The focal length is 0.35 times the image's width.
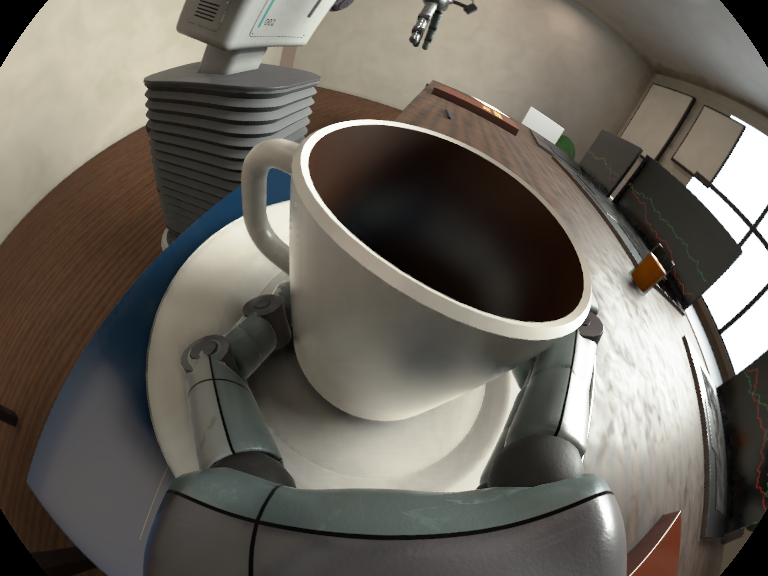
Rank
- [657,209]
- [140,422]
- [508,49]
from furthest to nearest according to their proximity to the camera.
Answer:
[508,49]
[657,209]
[140,422]

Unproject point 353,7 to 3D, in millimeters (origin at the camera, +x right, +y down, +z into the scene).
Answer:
(-435, -4003, 2270)

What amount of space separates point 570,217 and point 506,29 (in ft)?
12.91

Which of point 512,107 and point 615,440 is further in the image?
point 512,107

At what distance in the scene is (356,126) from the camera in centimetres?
7.5

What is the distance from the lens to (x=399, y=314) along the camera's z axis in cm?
4.1

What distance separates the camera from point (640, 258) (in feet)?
1.99

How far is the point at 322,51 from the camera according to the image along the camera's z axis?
286.3cm

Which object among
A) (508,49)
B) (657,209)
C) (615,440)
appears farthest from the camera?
(508,49)

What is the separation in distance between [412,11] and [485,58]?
1231mm

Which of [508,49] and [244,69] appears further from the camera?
[508,49]

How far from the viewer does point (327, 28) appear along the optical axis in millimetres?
2559

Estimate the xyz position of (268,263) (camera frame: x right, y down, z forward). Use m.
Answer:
(-0.065, -0.014, 0.141)

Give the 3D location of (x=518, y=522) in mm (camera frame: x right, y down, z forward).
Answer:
(17, 29, 21)

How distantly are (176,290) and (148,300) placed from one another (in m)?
0.03

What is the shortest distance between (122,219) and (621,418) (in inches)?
76.08

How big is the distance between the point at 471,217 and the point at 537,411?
8.9cm

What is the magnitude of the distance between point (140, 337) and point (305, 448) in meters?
0.10

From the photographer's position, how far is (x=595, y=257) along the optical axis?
42.8 centimetres

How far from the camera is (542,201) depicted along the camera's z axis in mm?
85

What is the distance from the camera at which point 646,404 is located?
0.727ft

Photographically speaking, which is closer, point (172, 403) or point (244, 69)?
point (172, 403)

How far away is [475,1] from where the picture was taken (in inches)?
75.68
